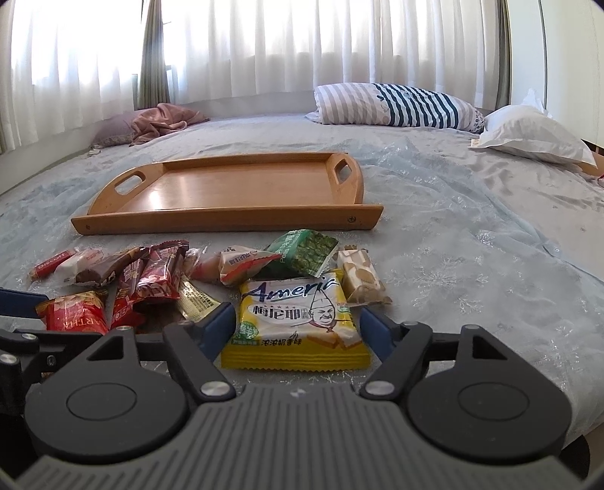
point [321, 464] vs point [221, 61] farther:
Point [221, 61].
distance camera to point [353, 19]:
128.5cm.
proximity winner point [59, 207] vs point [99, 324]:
Point [99, 324].
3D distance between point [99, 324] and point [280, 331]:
11.0cm.
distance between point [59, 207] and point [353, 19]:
174.2cm.
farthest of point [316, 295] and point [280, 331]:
Point [316, 295].
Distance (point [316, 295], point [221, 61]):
184.7cm.
